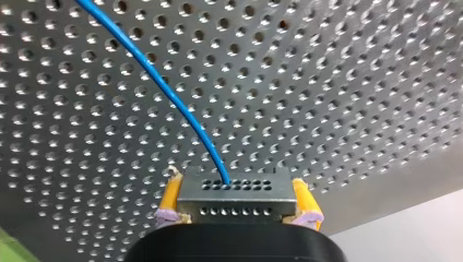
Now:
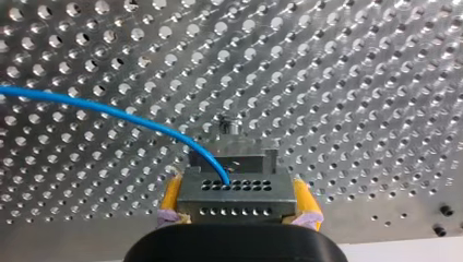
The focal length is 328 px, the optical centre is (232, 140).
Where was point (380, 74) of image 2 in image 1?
out of view
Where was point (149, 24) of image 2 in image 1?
out of view
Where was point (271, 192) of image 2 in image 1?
moved
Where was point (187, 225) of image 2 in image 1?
on the gripper
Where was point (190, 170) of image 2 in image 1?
on the gripper
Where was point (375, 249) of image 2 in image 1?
out of view
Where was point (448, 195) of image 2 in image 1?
out of view
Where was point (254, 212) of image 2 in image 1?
moved
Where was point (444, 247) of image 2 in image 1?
out of view
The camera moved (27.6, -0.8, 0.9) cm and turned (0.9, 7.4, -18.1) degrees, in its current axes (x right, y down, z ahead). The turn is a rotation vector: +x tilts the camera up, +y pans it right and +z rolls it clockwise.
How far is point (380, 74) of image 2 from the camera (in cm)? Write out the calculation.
In image 1: out of view, so can't triangulate
Estimated depth ≈ 25.9 cm
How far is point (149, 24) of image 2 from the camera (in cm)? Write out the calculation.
In image 1: out of view, so can't triangulate
Estimated depth ≈ 23.5 cm
